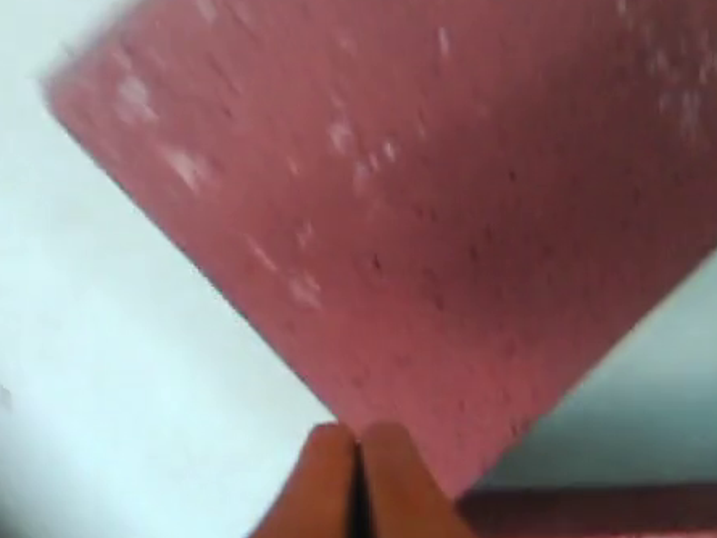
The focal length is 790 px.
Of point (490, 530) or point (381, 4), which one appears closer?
point (381, 4)

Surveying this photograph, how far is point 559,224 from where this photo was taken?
0.171 meters

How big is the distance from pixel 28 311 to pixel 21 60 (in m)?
0.070

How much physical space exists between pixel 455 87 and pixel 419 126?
1.1 cm

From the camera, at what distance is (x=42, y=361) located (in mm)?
223

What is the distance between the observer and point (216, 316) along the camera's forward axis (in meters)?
0.226

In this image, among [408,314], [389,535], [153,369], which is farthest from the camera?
[153,369]

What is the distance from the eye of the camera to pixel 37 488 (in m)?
0.222

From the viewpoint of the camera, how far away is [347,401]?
0.169m

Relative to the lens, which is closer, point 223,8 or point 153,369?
point 223,8

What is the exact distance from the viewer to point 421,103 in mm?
164

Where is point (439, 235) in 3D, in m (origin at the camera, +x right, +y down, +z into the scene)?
(0.017, -0.007, 0.168)

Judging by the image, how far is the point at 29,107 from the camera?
224 mm

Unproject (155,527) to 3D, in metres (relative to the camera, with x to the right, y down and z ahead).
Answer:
(-0.057, 0.073, 0.223)

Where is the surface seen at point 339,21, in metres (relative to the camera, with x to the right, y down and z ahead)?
(-0.004, -0.048, 0.156)

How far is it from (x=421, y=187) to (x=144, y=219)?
0.095m

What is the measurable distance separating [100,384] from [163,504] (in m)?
0.038

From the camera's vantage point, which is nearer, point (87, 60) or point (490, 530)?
point (87, 60)

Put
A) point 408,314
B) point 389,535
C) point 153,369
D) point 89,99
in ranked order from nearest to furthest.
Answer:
point 389,535 < point 89,99 < point 408,314 < point 153,369

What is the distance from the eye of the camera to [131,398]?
22.4cm

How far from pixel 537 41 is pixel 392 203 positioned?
45 mm

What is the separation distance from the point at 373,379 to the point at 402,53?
0.068 metres

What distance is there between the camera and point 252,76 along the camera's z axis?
15.4cm
